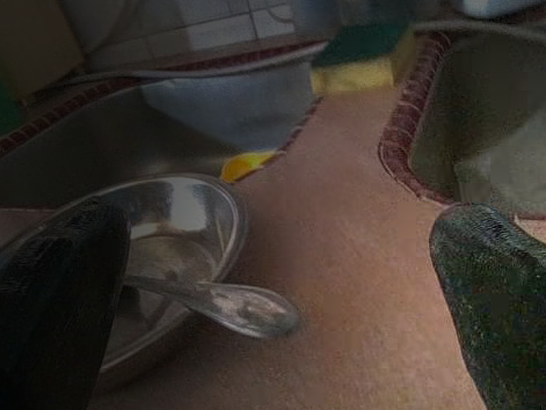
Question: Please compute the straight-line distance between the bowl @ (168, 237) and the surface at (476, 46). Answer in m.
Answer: 0.345 metres

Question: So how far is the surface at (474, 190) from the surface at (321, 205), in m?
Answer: 0.196 metres

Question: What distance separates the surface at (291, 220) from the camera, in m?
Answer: 0.234 metres

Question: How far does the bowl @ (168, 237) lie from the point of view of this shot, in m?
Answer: 0.251 metres

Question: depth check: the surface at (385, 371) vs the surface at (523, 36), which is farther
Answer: the surface at (523, 36)

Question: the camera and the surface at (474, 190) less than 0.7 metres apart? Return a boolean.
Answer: true

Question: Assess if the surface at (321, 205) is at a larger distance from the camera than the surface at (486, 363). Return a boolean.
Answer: true

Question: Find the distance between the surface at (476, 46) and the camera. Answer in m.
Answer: 0.433 metres

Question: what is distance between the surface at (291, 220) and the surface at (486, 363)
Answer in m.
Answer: 0.153 metres

